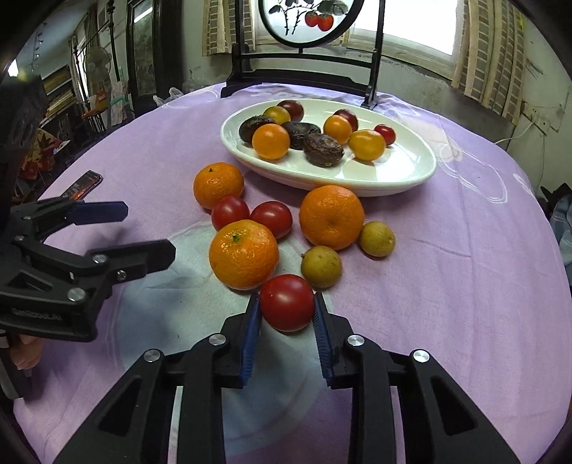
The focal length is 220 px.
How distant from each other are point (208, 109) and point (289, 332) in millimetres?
415

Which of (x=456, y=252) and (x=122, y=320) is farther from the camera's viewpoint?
(x=456, y=252)

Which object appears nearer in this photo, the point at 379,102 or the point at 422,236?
the point at 422,236

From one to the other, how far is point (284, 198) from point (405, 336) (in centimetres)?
14.5

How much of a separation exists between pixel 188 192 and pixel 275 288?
14.7 centimetres

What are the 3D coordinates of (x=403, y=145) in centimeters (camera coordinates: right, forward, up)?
(15.8, 24.9, 13.3)

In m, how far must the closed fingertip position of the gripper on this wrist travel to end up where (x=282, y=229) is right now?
0.050

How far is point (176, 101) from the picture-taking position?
0.403m

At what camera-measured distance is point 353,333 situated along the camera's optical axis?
0.274 ft

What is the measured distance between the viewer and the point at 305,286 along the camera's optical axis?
11.2cm

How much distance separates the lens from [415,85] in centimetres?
67.5

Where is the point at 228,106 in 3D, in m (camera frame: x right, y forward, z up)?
(-0.114, 0.355, 0.265)

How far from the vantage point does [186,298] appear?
13.2cm

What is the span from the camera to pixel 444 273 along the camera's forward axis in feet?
0.472

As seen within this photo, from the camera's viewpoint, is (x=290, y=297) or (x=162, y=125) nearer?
(x=290, y=297)

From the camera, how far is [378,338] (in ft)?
0.385

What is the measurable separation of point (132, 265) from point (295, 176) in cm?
12.0

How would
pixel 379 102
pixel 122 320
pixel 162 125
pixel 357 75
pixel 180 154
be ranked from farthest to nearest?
pixel 357 75, pixel 379 102, pixel 162 125, pixel 180 154, pixel 122 320

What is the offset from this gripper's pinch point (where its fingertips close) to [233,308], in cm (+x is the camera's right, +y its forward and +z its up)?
(-3.4, 0.1, -0.4)

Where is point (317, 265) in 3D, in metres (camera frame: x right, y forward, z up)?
(0.017, 0.125, -0.013)

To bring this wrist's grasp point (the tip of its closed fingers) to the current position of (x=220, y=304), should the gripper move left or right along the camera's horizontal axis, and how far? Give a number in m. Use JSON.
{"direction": "left", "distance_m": 0.044}

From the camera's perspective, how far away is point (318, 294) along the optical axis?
113 millimetres

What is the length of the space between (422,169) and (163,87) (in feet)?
5.318

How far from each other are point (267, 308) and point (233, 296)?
0.037 m

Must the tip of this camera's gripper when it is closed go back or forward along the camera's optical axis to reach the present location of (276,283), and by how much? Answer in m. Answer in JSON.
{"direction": "back", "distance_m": 0.019}

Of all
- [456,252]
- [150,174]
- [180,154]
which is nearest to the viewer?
[456,252]

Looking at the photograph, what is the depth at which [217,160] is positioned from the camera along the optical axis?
0.235 meters
